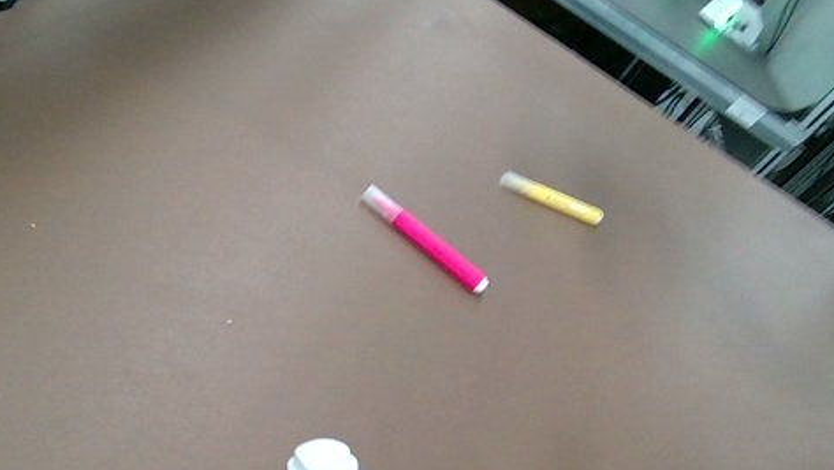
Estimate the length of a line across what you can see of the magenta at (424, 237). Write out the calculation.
Real span: about 13.0 cm
Opposite edges: (366, 189), (485, 288)
Span in pixels = sqrt((485 - 366)^2 + (288 - 189)^2) = 155 px
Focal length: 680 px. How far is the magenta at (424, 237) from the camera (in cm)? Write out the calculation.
Depth = focal length * real span / span in pixels = 680 * 13.0 / 155 = 57.0 cm
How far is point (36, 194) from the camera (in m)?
0.424
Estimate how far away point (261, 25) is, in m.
0.702
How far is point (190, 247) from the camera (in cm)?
45.5
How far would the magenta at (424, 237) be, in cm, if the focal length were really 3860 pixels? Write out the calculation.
Depth = focal length * real span / span in pixels = 3860 * 13.0 / 155 = 323.7 cm
